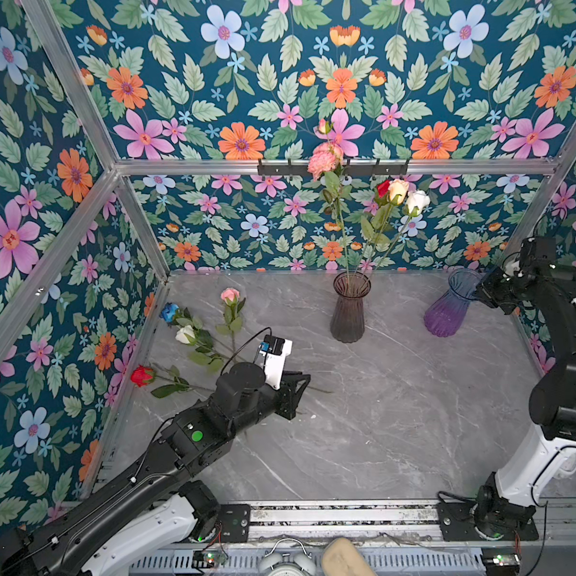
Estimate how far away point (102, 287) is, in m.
0.933
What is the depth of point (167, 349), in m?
1.031
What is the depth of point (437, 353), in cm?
102.6
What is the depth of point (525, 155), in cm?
93.7
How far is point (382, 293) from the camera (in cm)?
117.5
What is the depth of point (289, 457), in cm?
84.3
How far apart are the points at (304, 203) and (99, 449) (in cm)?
86.6
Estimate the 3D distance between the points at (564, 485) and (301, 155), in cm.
102.0
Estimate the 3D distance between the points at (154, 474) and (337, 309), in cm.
61.3
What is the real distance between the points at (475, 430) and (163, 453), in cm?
74.0
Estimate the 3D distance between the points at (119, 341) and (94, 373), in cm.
13.5
